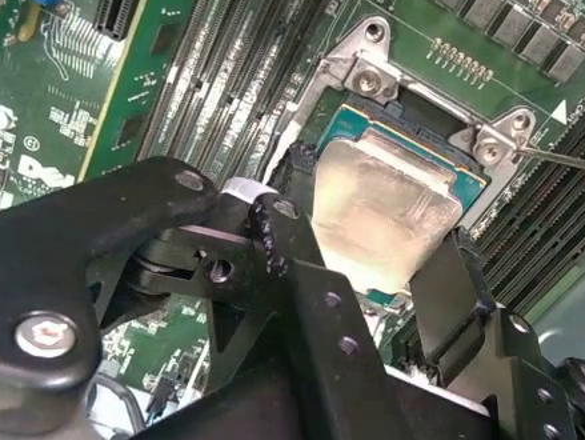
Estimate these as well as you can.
In the real scene, the point at 231,230 and the point at 224,179 are separated by 79 mm, point to point.
The point at 541,427 appears at a camera distance of 80 mm.
Measured from the camera, the point at 369,52 is 159 mm away.
The front-to-back separation from the point at 231,230 back to the point at 224,179 is 77 mm.
Seen from the camera, the point at 43,287 lies at a depth of 68 mm.
Measured from the camera, the point at 435,99 is 162 mm away.
The depth of the point at 409,399 is 82 mm.
